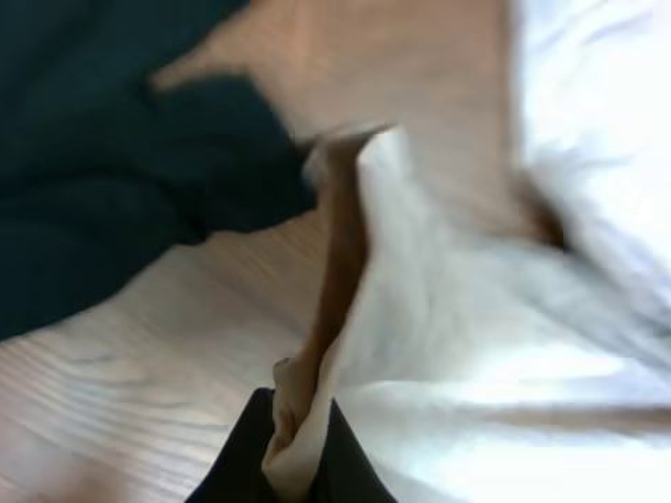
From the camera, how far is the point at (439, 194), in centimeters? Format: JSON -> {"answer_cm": 31.2}
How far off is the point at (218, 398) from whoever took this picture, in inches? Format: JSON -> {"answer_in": 12.2}
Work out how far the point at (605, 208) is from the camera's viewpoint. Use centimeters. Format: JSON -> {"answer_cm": 30.0}
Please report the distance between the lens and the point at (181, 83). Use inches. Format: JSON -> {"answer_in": 10.8}
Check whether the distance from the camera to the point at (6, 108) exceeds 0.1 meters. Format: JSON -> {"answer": true}
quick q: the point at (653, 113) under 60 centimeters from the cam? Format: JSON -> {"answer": true}
